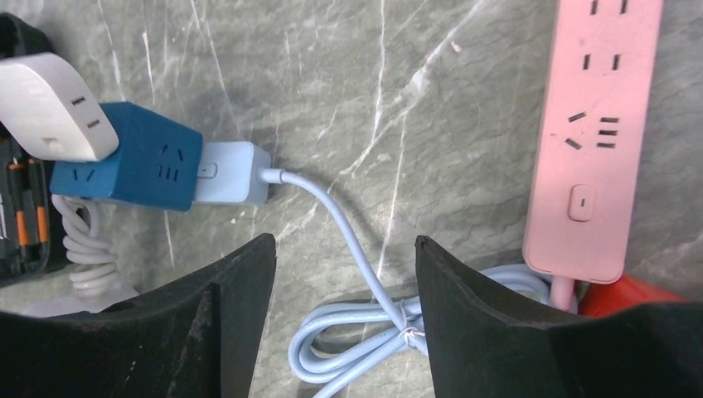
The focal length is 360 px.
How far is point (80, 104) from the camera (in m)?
0.182
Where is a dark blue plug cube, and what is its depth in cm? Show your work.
Position in the image: (145, 176)
Endpoints: (121, 201), (135, 105)
Apparent size = sqrt((135 - 121)^2 + (201 - 105)^2) = 97 px
True size: about 5.7 cm
Distance = focal length * true size / apparent size = 360 * 5.7 / 97 = 21.2 cm
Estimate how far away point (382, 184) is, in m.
0.247
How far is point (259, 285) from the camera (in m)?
0.123
